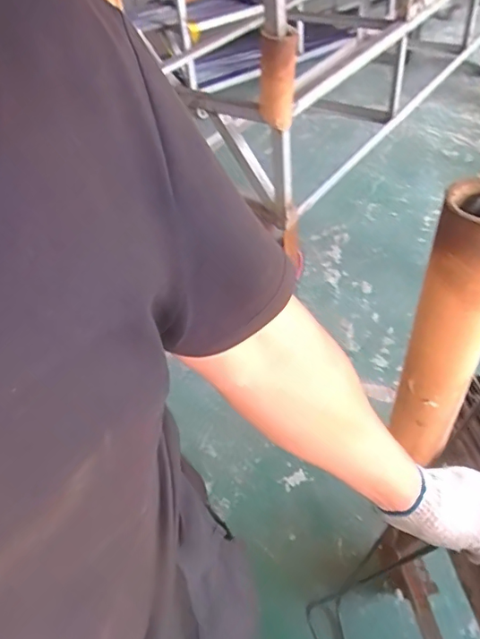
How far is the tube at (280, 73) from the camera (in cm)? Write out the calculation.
Edges: (289, 28), (286, 130)
Real size ≈ 27.4 cm
Size in the image = √((289 - 286)² + (130 - 28)²) = 102 px
Focal length ≈ 510 px
Distance from the camera = focal length × real size / size in the image = 510 × 27.4 / 102 = 137.0 cm
